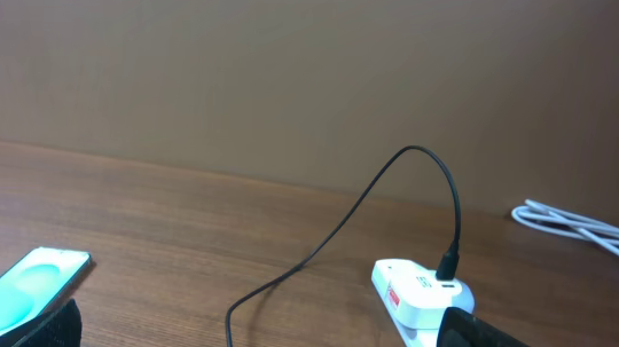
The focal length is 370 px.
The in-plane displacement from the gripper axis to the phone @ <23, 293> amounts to 219 mm to the left and 158 mm down.
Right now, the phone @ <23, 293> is 333 mm from the gripper tips.
